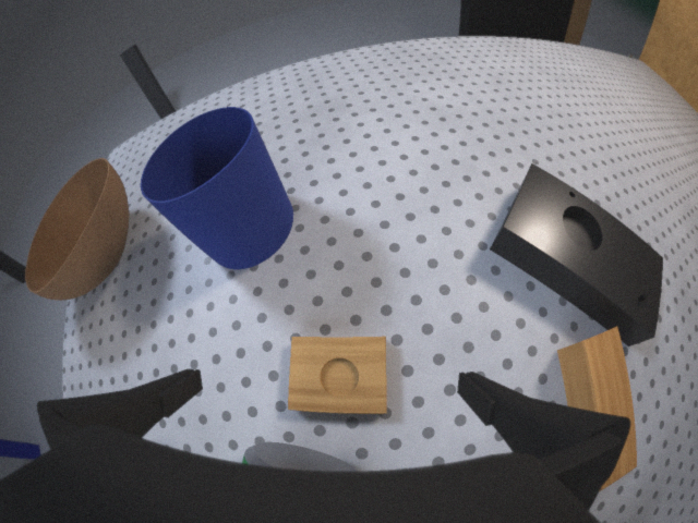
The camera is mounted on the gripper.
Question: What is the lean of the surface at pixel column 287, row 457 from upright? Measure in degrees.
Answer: 0

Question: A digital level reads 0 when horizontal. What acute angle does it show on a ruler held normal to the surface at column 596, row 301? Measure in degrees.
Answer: 0

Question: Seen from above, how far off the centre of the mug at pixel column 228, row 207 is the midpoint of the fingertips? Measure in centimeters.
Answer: 16.4

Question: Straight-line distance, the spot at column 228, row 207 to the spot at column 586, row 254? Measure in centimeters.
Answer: 24.5

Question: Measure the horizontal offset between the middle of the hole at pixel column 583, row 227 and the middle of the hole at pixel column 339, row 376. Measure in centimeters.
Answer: 20.7

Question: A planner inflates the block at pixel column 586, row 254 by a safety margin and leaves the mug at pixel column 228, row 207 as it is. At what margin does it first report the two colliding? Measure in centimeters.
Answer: 16.0

